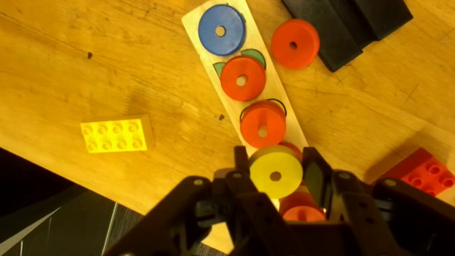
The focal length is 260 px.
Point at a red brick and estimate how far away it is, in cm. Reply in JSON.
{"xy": [423, 171], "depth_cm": 21.3}
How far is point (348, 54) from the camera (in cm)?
19.8
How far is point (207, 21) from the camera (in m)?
0.20
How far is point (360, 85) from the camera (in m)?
0.22
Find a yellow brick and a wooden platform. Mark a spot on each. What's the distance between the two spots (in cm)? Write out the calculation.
Yellow brick: at (115, 135), depth ≈ 24.8 cm
Wooden platform: at (213, 58), depth ≈ 22.1 cm
Offset across the image ≈ 11.5 cm
Depth offset = 24.8 - 22.1 = 2.7 cm
Straight-line distance = sqrt(offset across the image^2 + depth offset^2) = sqrt(11.5^2 + 2.7^2) = 11.8 cm
